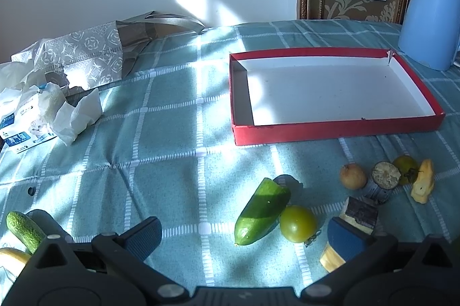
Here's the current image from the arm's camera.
- depth relative to the camera, the green tomato @ [296, 219] vs the shallow red box @ [296, 93]: farther or closer? Return JSON.
- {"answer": "closer"}
- would the green tomato @ [296, 219] travel farther from the camera or closer to it on its way to the blue kettle? Return JSON.
- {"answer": "farther"}
- Which way along the image's horizontal axis does the shallow red box @ [296, 93] need to go to meet the blue kettle? Reply with left or right. Return JSON.
- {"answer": "right"}
- Is the cut cucumber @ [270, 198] narrow enough to fit in the gripper, which opens to 6 cm? Return JSON.
- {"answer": true}
